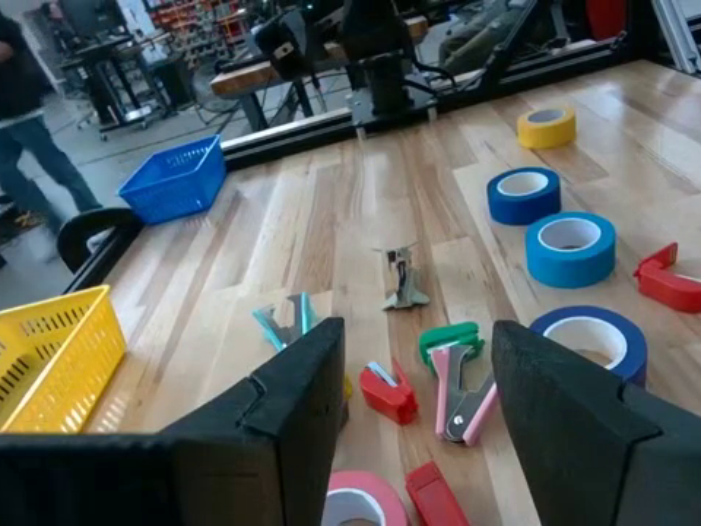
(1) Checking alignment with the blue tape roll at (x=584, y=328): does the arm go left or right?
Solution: Right.
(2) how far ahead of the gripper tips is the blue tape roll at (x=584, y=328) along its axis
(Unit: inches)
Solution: 5.6 inches.
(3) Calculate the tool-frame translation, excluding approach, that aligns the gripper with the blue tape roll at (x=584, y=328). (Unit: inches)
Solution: 4.2 inches to the right, 2.7 inches down.
